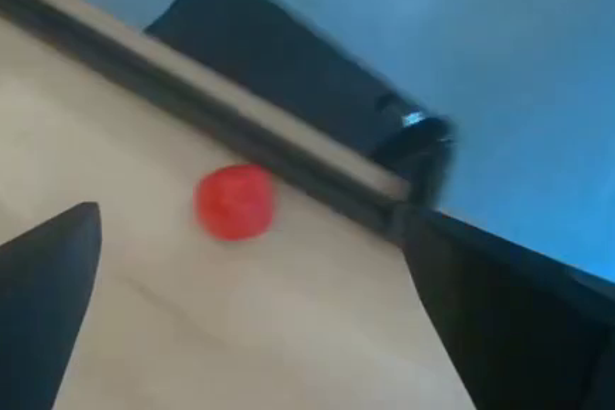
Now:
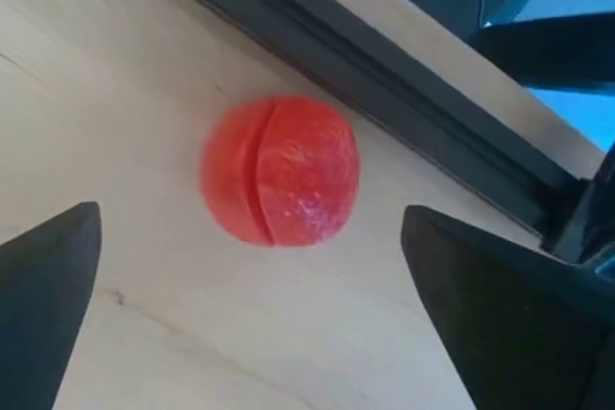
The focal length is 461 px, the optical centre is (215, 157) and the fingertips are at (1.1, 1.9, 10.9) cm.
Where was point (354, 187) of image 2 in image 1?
[273, 208]
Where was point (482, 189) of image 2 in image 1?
[348, 210]
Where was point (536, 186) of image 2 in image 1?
[376, 208]
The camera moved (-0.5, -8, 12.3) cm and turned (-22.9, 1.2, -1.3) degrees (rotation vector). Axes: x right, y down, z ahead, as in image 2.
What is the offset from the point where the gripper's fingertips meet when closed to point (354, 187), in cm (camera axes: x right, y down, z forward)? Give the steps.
In image 1: (273, 208)
Lens distortion: small
With the camera's turn undone = (273, 208) rotated by (22.9, -1.2, 1.3) degrees = (266, 21)
Disparity in y = 21 - 187 = -166 px
Pixels from centre = 21 - 157 = -136 px
Depth = (focal length * move down - pixels from centre * move ahead) / disparity = (461 * (-8) - (-136) * 12.3) / (-166) = (-3688 - (-1672.8)) / (-166) = -2015.2 / (-166) = 12.1 cm
Right of the camera = (x - centre x) * depth / focal length = (354 - 215) * 12.1 / 461 = 3.6 cm
Down from the camera = (y - centre y) * depth / focal length = (187 - 157) * 12.1 / 461 = 0.8 cm
Offset = (right, down, depth) - fingertips = (3.6, 0.8, 12.1) - (1.1, 1.9, 10.9) = (2.5, -1.1, 1.2) cm
Between the fingers? no
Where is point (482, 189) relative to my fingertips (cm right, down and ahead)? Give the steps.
In image 1: (348, 210)
Lens distortion: small
With the camera's turn undone = (348, 210) rotated by (22.9, -1.2, 1.3) degrees = (343, 25)
Disparity in y = 25 - 189 = -164 px
Pixels from centre = 25 - 157 = -132 px
Depth = (focal length * move down - pixels from centre * move ahead) / disparity = (461 * (-8) - (-132) * 12.3) / (-164) = (-3688 - (-1623.6)) / (-164) = -2064.4 / (-164) = 12.6 cm
Right of the camera = (x - centre x) * depth / focal length = (482 - 215) * 12.6 / 461 = 7.3 cm
Down from the camera = (y - centre y) * depth / focal length = (189 - 157) * 12.6 / 461 = 0.9 cm
Offset = (right, down, depth) - fingertips = (7.3, 0.9, 12.6) - (1.1, 1.9, 10.9) = (6.2, -1.0, 1.7) cm
Between the fingers? no
